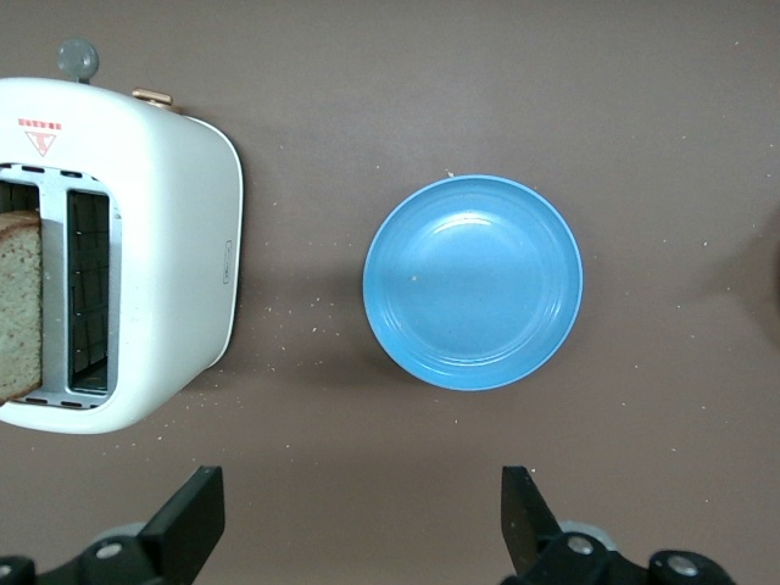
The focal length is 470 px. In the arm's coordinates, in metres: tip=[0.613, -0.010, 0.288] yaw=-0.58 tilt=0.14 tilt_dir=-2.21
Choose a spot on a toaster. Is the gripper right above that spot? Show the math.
Toaster: at (131, 182)
Spot straight below the gripper: (385, 297)
Offset right in the picture ~ -0.142 m
Offset up in the picture ~ 0.105 m
Picture right, in the arm's axes = (cos(yaw), sin(yaw)) = (cos(-0.58), sin(-0.58)) = (0.836, -0.548)
Picture up, in the arm's axes = (-sin(yaw), cos(yaw)) = (0.548, 0.836)
Move = offset right * picture right + offset up * picture up = -0.142 * (0.836, -0.548) + 0.105 * (0.548, 0.836) = (-0.061, 0.166) m
Goal = tip + move = (0.613, -0.010) + (-0.061, 0.166) = (0.552, 0.156) m
Distance to move = sqrt((-0.061)**2 + 0.166**2) = 0.177 m
Lined up (within 0.02 m)? 0.177 >= 0.02, so no
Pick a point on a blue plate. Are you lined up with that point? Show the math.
Blue plate: at (472, 274)
Spot straight below the gripper: (385, 297)
Offset right in the picture ~ 0.083 m
Offset up in the picture ~ 0.018 m
Picture right, in the arm's axes = (cos(yaw), sin(yaw)) = (cos(-0.58), sin(-0.58)) = (0.836, -0.548)
Picture up, in the arm's axes = (-sin(yaw), cos(yaw)) = (0.548, 0.836)
Move = offset right * picture right + offset up * picture up = 0.083 * (0.836, -0.548) + 0.018 * (0.548, 0.836) = (0.079, -0.030) m
Goal = tip + move = (0.613, -0.010) + (0.079, -0.030) = (0.692, -0.040) m
Distance to move = sqrt(0.079**2 + (-0.030)**2) = 0.085 m
Lined up (within 0.02 m)? 0.085 >= 0.02, so no
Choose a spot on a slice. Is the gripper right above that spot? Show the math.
Slice: at (20, 226)
Spot straight below the gripper: (385, 297)
Offset right in the picture ~ -0.203 m
Offset up in the picture ~ 0.082 m
Picture right, in the arm's axes = (cos(yaw), sin(yaw)) = (cos(-0.58), sin(-0.58)) = (0.836, -0.548)
Picture up, in the arm's axes = (-sin(yaw), cos(yaw)) = (0.548, 0.836)
Move = offset right * picture right + offset up * picture up = -0.203 * (0.836, -0.548) + 0.082 * (0.548, 0.836) = (-0.125, 0.180) m
Goal = tip + move = (0.613, -0.010) + (-0.125, 0.180) = (0.488, 0.170) m
Distance to move = sqrt((-0.125)**2 + 0.180**2) = 0.219 m
Lined up (within 0.02 m)? 0.219 >= 0.02, so no
